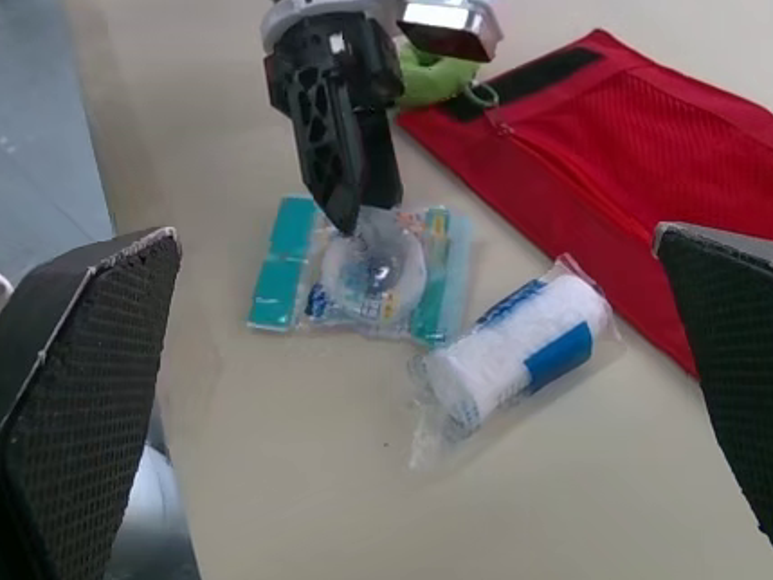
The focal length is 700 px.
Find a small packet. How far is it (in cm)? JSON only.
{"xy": [391, 280], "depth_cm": 33.8}
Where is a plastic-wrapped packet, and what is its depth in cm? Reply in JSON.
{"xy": [545, 330], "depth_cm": 29.5}
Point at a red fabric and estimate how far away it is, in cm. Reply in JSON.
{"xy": [627, 145], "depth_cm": 39.2}
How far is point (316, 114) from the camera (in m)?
0.314
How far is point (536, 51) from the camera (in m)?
0.465
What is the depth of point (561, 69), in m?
0.448
